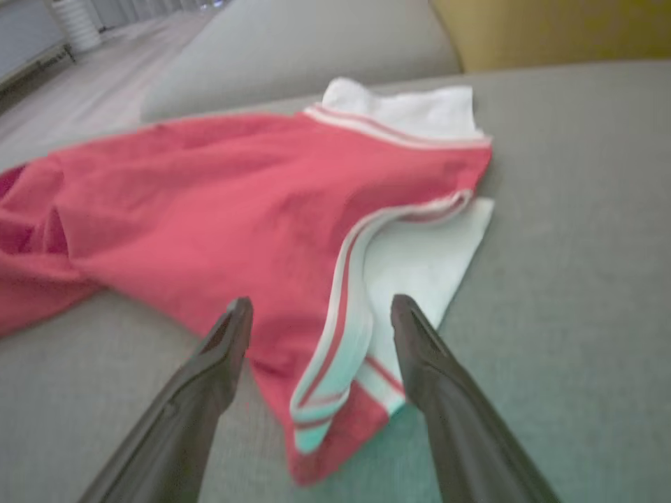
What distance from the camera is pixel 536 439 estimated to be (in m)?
0.130

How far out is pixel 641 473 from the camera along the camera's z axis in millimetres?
119

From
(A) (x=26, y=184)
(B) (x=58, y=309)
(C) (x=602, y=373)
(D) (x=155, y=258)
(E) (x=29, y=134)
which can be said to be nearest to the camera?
(C) (x=602, y=373)

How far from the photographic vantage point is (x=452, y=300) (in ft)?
0.567

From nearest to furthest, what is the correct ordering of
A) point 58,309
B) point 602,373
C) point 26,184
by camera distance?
point 602,373 < point 58,309 < point 26,184

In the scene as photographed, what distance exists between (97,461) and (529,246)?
0.792 ft

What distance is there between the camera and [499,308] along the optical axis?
167 mm

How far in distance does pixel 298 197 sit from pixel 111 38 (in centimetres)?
383.9

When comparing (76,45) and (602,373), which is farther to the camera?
(76,45)

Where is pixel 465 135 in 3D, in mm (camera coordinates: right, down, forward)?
(94, -83, 260)

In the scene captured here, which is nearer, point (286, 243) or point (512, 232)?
point (286, 243)

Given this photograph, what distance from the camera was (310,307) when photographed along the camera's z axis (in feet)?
0.494

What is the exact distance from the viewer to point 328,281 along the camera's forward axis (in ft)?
0.535

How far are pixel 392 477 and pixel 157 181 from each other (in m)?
0.220

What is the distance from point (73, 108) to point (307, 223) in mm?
2235

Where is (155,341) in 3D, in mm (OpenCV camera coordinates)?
(-99, 50, 181)

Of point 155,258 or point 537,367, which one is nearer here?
point 537,367

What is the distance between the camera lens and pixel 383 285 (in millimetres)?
178

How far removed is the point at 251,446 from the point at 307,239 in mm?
99

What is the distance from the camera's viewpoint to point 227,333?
88 mm

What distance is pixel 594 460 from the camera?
0.405ft

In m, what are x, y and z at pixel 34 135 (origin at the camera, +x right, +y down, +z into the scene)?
(-1.460, -0.570, 1.598)

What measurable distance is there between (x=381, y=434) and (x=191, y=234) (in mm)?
143
